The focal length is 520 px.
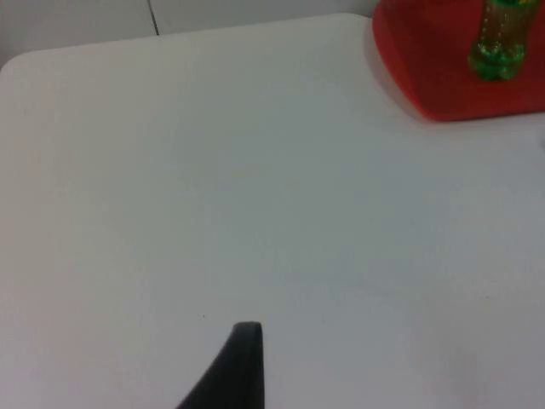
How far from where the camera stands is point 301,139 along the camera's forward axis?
22.95 inches

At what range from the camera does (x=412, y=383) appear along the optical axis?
0.399 m

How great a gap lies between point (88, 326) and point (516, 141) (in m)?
0.462

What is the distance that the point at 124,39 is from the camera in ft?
2.417

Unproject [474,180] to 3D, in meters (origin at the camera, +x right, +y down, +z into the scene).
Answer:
(0.200, -0.034, 0.528)

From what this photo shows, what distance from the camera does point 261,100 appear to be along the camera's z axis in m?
0.631

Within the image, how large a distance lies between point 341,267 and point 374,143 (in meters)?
0.168

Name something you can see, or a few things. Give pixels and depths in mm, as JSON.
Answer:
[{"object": "tray", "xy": [443, 77], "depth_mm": 631}]

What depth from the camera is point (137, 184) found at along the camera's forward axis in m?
0.554

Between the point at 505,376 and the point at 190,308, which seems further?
the point at 190,308

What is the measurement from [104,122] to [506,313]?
47.6 centimetres

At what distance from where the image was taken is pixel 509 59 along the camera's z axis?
59.5 cm

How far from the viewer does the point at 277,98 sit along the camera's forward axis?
633 mm

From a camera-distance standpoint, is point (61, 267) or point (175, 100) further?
point (175, 100)

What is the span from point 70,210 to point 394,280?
32.8 centimetres

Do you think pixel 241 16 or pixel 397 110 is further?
pixel 241 16

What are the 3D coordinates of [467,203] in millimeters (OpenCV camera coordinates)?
(185, -10, 509)

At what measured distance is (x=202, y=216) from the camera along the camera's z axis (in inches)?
20.44
